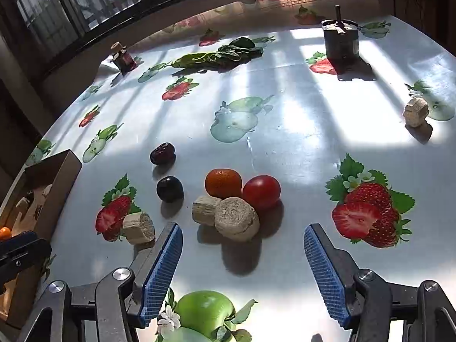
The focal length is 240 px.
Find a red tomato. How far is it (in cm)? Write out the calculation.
Pixel: (261, 191)
Edge pixels: (249, 179), (277, 204)
Size in the image = sqrt((277 - 249)**2 + (204 - 179)**2) = 38 px
Actual size ~ 3.1 cm
Distance from the camera = focal length * actual size / size in the image = 240 * 3.1 / 38 = 19.6 cm
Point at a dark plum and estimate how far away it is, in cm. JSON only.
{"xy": [169, 189], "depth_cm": 22.4}
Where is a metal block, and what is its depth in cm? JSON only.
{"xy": [340, 42], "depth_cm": 30.5}
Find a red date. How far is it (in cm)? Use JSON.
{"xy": [162, 152], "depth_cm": 26.7}
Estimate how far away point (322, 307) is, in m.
0.135
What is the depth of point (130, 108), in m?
0.423
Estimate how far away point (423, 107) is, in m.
0.193
